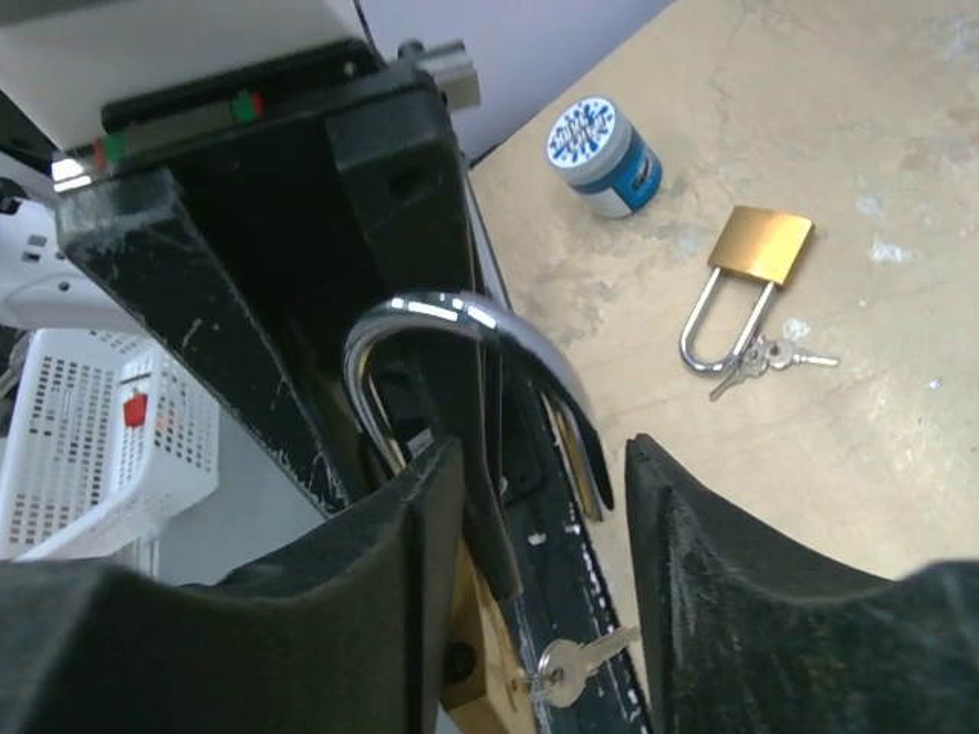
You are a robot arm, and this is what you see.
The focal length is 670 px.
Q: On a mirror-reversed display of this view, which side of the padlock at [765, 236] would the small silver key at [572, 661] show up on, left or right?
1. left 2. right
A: 2
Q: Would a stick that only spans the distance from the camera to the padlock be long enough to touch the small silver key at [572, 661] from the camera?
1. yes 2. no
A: 1
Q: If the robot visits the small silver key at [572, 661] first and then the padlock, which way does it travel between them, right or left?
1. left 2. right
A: 2
